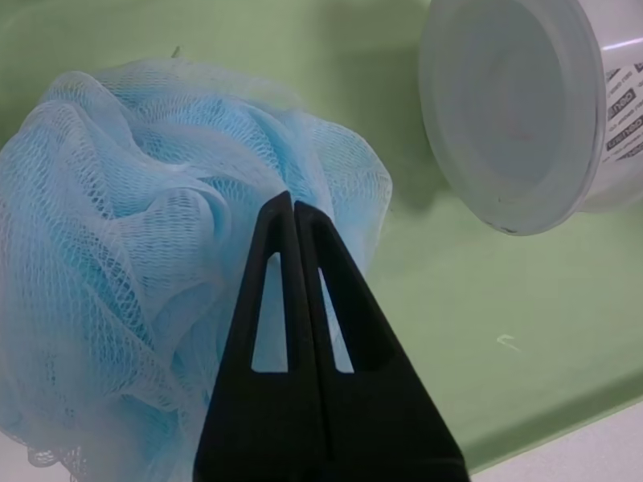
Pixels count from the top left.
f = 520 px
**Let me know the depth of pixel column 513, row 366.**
About 10.4 inches.

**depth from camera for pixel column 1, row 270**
About 4.7 inches.

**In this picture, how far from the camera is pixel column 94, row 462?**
About 5.8 inches.

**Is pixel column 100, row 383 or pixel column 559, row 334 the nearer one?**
Pixel column 100, row 383.

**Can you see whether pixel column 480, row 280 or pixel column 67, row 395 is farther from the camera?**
Pixel column 480, row 280.

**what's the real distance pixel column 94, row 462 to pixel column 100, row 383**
About 1.4 inches.

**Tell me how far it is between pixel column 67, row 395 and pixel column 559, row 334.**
About 9.1 inches.

